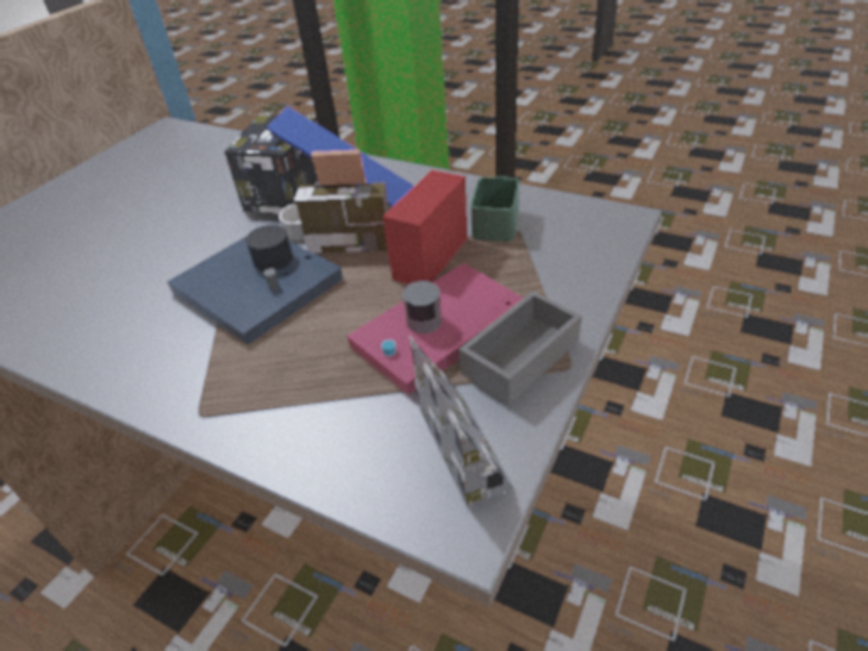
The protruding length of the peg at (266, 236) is 0.036 m.
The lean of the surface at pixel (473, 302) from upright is 90 degrees.
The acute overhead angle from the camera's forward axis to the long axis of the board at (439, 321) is 51 degrees.
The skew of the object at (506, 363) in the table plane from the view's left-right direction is 46 degrees.
